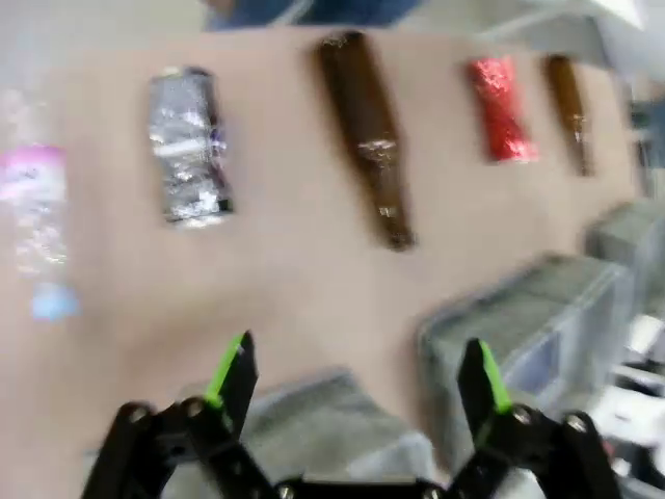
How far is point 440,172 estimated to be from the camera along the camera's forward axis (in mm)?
334

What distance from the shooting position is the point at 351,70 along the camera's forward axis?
26.3 cm

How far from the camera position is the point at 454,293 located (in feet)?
1.120

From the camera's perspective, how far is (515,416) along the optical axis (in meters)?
0.094

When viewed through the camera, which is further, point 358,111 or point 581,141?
point 581,141

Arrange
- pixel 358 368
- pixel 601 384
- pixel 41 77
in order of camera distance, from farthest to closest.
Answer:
pixel 601 384 > pixel 358 368 > pixel 41 77

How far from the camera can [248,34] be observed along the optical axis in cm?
24.7

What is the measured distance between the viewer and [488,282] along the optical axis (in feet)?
1.201

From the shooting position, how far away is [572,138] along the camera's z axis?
0.470m

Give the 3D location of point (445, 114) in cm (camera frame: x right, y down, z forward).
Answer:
(10.4, -15.3, 34.2)

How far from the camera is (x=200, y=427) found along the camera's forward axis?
91 mm

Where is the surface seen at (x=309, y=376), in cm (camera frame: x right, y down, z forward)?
(-2.4, 8.3, 28.0)

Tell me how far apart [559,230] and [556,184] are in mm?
64

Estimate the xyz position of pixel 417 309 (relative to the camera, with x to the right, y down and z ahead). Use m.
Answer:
(0.068, 0.036, 0.324)

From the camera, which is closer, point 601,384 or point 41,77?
point 41,77

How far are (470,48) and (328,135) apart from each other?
23.8cm

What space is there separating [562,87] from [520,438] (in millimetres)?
547

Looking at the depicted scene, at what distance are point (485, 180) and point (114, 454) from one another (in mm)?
391

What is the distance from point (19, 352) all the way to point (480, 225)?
16.34 inches

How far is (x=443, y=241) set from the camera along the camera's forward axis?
1.098 ft

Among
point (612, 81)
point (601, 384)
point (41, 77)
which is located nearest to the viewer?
point (41, 77)

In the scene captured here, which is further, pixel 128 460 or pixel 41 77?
pixel 41 77

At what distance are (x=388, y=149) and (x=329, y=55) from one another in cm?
8.9
